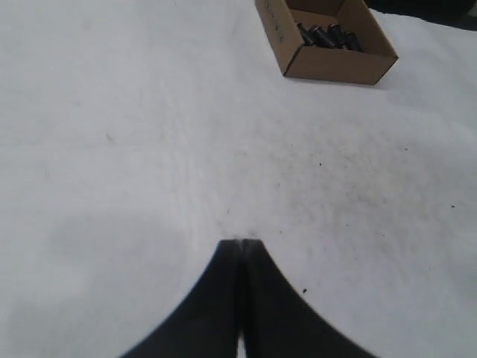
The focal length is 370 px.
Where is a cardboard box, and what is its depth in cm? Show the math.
Location: (300, 61)
Edges: (270, 42), (388, 42)
Span in pixels = 388 - 270 = 118 px
Physical span: about 16.0 cm
Depth = focal length * physical span / span in pixels = 370 * 16.0 / 118 = 50.2 cm
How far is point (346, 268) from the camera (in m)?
0.33
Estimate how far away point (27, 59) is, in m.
0.35
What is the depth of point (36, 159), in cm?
29.5
